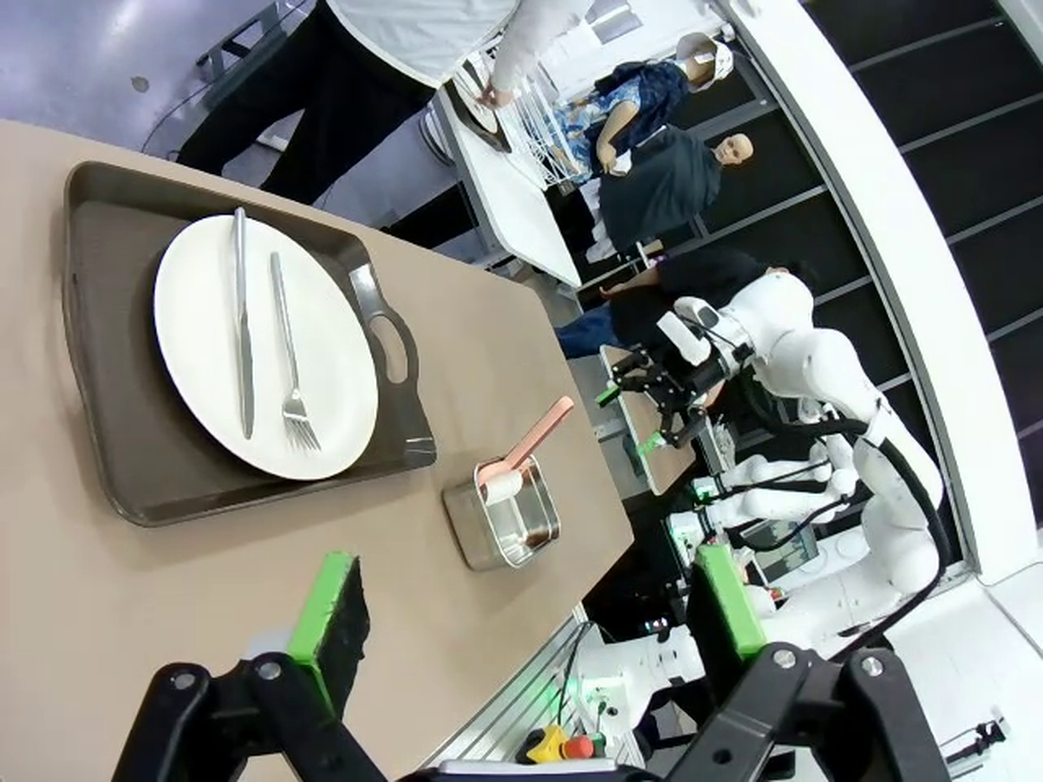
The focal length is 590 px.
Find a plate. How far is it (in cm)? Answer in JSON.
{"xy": [193, 300], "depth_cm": 42.1}
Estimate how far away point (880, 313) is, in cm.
377.5
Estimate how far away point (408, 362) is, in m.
0.663
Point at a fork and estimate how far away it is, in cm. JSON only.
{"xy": [295, 416], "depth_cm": 48.5}
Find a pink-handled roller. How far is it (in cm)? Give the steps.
Pixel: (563, 406)
Opposite edges: (480, 485), (572, 403)
Apparent span = √((572 - 480)² + (485 - 403)²) = 123 px
True span ≈ 13.9 cm
Depth = focal length · true span / apparent span = 590 · 13.9 / 123 = 66.7 cm
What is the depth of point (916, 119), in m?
3.288
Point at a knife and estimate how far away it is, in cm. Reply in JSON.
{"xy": [240, 215], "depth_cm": 48.2}
